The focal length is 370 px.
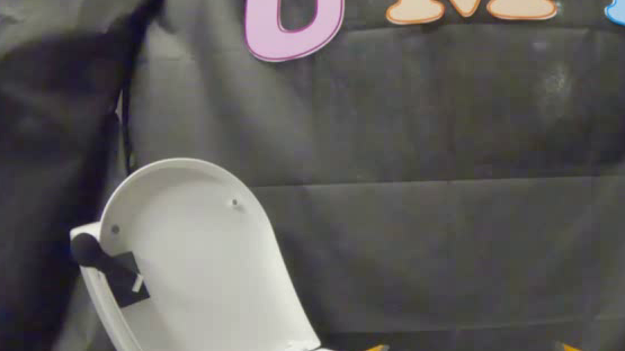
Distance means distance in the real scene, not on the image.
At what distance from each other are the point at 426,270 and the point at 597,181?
43.2 cm

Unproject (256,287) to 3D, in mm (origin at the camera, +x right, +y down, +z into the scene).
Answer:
(-114, 216, 632)

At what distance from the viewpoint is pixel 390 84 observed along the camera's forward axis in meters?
0.724

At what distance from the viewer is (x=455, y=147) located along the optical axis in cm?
69.1

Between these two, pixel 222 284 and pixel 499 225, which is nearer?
pixel 222 284

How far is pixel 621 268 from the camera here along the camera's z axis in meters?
0.566

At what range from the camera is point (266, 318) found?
0.626 metres

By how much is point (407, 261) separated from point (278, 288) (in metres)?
0.288

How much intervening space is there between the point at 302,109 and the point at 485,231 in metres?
0.495

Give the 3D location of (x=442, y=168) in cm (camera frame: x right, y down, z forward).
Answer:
(25.7, -1.8, 70.7)

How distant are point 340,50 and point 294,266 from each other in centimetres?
55.4

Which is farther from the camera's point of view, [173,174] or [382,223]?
[382,223]

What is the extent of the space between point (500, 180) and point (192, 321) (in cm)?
64.3

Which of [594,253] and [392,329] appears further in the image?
[392,329]

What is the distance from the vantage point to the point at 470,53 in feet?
2.130

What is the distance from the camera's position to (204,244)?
57.9cm

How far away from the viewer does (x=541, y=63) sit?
1.959ft

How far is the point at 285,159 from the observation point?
834mm

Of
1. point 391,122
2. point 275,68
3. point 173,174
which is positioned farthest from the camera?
point 275,68

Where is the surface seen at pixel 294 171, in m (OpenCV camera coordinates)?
(-0.041, -0.010, 0.829)

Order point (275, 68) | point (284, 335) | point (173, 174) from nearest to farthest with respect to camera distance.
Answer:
point (173, 174) → point (284, 335) → point (275, 68)

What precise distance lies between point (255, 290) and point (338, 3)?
67.0 cm

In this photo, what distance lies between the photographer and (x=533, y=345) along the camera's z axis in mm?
654
